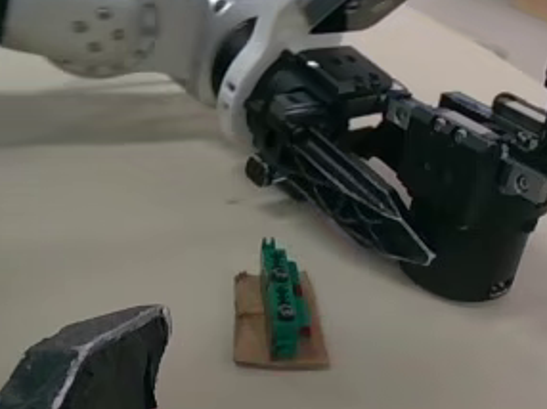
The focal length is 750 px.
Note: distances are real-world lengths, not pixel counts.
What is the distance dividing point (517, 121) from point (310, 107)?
0.257 ft

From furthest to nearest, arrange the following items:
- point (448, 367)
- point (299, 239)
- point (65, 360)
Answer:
point (299, 239)
point (448, 367)
point (65, 360)

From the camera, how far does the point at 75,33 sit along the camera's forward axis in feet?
1.093

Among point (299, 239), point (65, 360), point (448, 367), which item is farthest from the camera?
point (299, 239)

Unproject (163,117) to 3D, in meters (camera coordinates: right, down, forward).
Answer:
(-0.053, -0.042, 0.389)

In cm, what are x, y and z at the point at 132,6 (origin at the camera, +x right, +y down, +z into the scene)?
(-5.8, -8.3, 33.2)

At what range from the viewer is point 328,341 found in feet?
0.812

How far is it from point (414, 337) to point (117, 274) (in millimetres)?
105

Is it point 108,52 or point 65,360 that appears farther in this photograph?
point 108,52

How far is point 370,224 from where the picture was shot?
281 mm

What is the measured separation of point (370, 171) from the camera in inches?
11.17

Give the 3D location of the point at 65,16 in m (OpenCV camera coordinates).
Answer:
(-0.084, -0.077, 0.329)

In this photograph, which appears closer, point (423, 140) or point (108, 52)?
point (423, 140)

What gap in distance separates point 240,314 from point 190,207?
0.249 feet

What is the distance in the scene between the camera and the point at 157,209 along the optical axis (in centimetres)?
31.0

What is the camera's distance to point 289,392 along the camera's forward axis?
0.225 m

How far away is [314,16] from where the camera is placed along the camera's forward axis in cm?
29.9

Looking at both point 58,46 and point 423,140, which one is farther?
point 58,46

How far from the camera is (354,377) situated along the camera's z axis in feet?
0.766

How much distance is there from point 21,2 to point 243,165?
0.368ft

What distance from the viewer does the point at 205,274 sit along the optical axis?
10.80 inches

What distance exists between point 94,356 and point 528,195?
0.204 metres

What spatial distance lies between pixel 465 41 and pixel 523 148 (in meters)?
0.356
